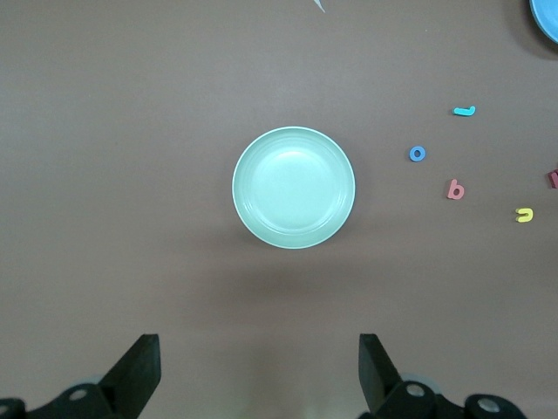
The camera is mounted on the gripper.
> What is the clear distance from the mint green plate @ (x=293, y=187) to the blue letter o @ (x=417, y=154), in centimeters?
10
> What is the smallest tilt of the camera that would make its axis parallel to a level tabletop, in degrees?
80
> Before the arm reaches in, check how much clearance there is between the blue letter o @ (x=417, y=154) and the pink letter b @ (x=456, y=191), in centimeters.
6
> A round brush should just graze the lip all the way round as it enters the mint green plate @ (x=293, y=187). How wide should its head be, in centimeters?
18
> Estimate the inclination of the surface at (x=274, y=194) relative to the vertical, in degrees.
89
